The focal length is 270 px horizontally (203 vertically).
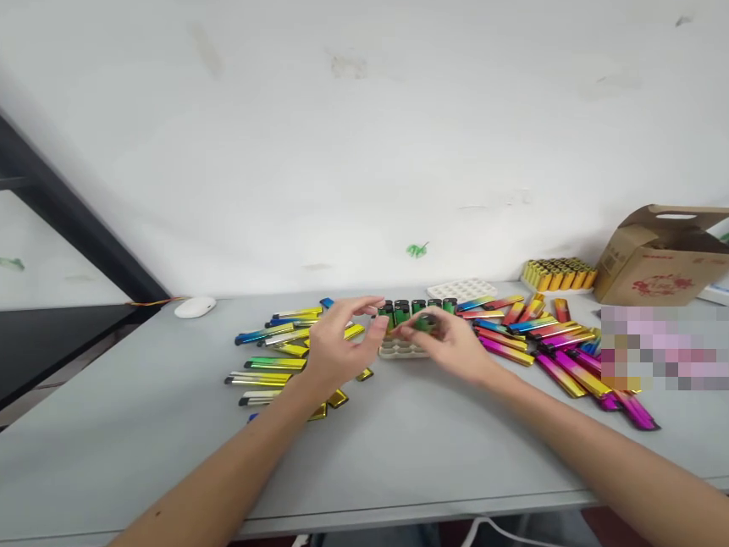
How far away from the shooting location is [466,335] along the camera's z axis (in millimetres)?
272

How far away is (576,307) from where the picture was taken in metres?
0.410

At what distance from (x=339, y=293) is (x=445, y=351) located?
0.319 meters

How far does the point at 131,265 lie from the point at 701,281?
0.939 metres

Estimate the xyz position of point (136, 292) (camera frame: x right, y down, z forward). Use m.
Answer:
(-0.418, 0.048, 0.597)

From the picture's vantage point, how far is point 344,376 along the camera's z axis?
0.269 metres

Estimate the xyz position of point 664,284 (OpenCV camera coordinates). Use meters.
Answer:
(0.474, 0.022, 0.348)

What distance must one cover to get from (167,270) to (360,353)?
1.734ft

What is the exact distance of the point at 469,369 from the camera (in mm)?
249

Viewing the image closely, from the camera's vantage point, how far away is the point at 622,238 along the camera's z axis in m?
0.370

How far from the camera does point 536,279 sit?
451mm

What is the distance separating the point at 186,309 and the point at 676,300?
2.755ft

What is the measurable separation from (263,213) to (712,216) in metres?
0.751

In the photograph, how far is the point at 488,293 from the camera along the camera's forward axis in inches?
18.84

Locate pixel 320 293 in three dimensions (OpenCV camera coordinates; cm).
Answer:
(-8.2, 5.2, 55.7)

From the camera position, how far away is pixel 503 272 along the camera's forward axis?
50.4 centimetres

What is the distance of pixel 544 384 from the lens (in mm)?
293
